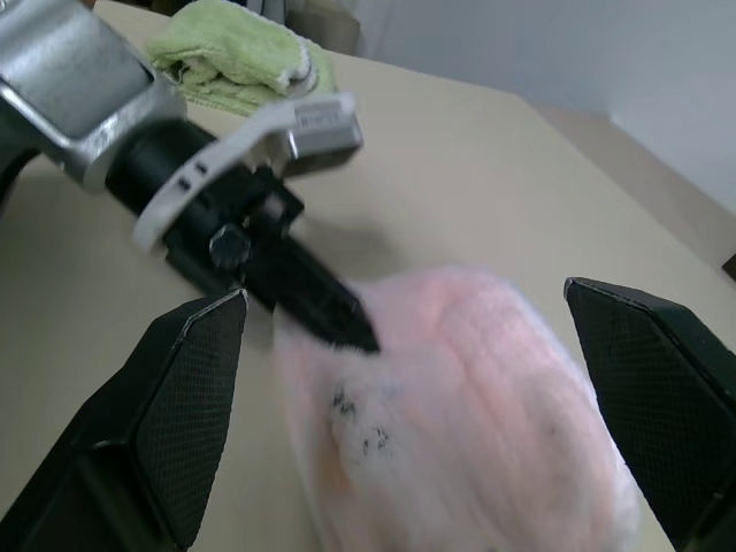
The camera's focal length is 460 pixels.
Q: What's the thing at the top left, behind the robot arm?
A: It's a crumpled light green cloth, likely a towel.
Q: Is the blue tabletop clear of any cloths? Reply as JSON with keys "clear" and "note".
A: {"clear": false, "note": "The tabletop is beige, not blue, and there are cloths on it."}
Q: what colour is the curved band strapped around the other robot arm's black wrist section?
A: white
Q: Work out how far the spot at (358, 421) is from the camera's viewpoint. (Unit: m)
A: 0.185
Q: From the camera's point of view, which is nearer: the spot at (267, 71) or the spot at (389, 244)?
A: spot at (389, 244)
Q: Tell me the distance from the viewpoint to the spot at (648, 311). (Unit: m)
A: 0.075
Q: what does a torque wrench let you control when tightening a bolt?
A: how much torque is applied
